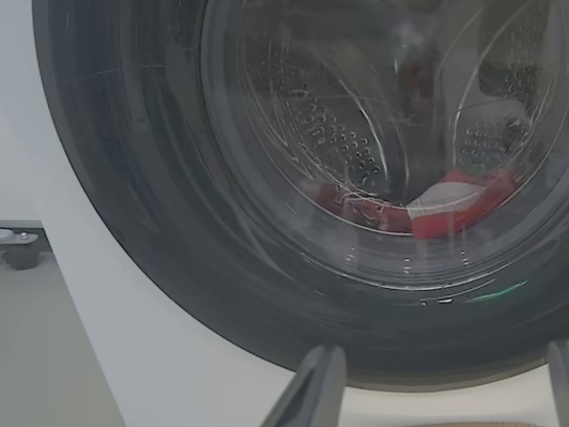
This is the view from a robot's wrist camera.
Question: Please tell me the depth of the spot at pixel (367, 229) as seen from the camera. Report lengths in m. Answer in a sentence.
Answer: The distance between the camera and the spot at pixel (367, 229) comes out to 0.454 m.

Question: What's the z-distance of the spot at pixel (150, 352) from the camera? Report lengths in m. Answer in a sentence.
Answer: The camera sees the spot at pixel (150, 352) at a depth of 0.528 m.

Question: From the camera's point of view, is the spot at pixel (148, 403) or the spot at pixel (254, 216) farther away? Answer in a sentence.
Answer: In terms of distance to the camera, between the spot at pixel (254, 216) and the spot at pixel (148, 403) the larger belongs to the spot at pixel (148, 403).

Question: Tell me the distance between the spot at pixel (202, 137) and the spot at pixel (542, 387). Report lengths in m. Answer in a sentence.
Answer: The real-world distance between the spot at pixel (202, 137) and the spot at pixel (542, 387) is approximately 0.384 m.

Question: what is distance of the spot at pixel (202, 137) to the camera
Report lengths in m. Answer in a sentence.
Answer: The spot at pixel (202, 137) lies at roughly 0.434 m from the camera.

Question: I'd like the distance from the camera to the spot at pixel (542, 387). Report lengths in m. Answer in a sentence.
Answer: The estimated depth of the spot at pixel (542, 387) from the camera is 0.461 m.

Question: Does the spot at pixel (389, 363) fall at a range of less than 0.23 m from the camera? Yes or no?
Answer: No

